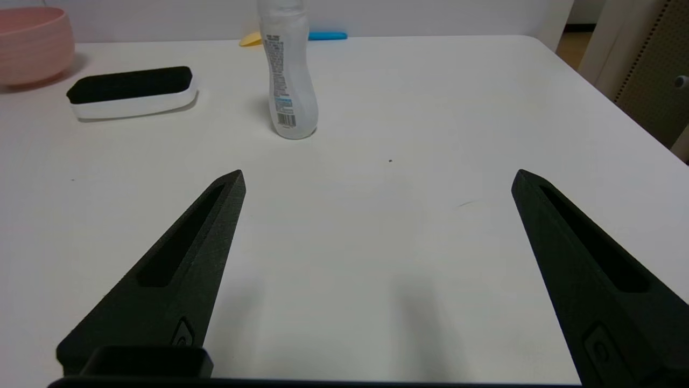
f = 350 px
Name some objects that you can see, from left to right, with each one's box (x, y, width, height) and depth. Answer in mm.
- pink bowl: [0, 7, 75, 79], 425 mm
- black and white eraser: [66, 66, 131, 53], 388 mm
- clear plastic bottle: [258, 0, 60, 139], 289 mm

